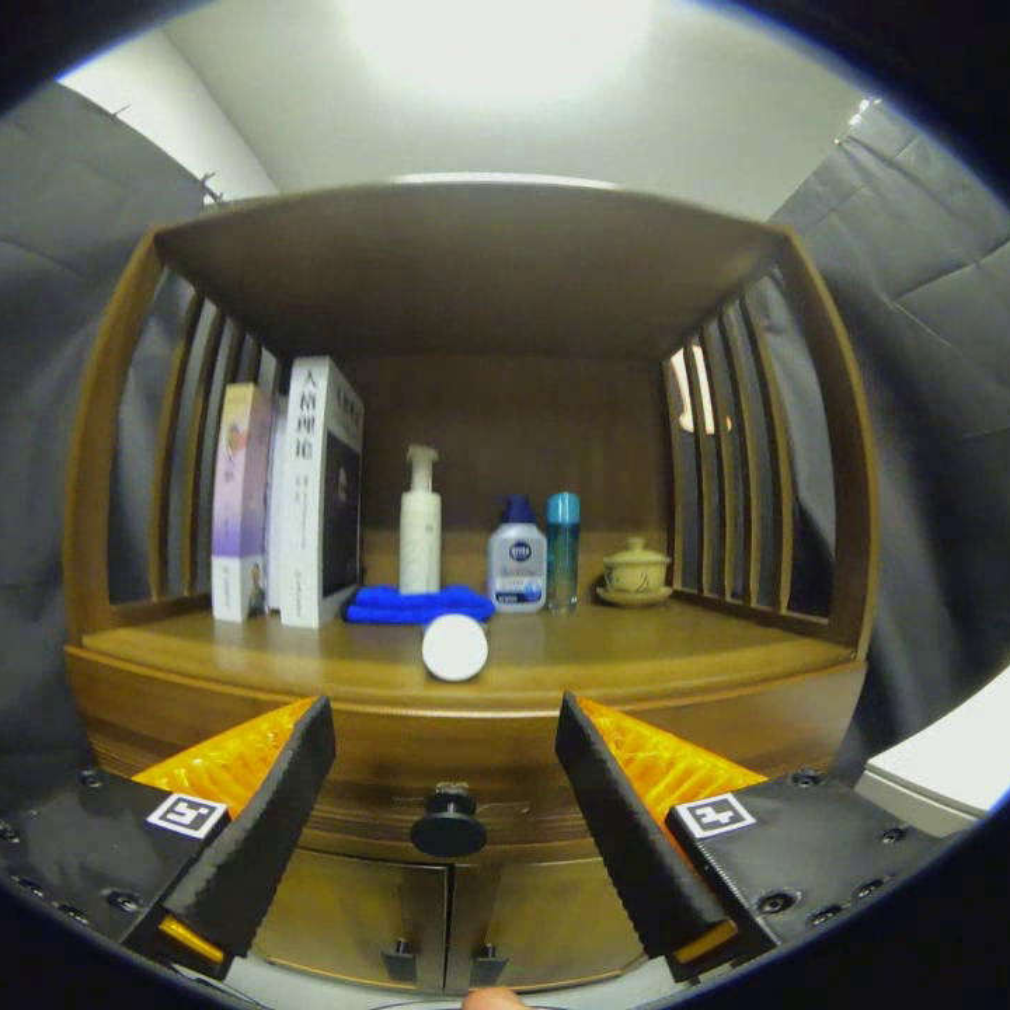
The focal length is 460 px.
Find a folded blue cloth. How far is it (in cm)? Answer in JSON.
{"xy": [415, 605], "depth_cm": 41.5}
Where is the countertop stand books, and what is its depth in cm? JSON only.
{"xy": [299, 491], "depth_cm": 38.2}
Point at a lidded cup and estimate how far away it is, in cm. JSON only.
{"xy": [636, 573], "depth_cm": 48.1}
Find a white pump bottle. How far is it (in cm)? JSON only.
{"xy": [420, 522], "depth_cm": 48.3}
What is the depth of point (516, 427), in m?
0.596
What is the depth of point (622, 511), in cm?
58.4
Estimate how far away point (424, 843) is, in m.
0.175
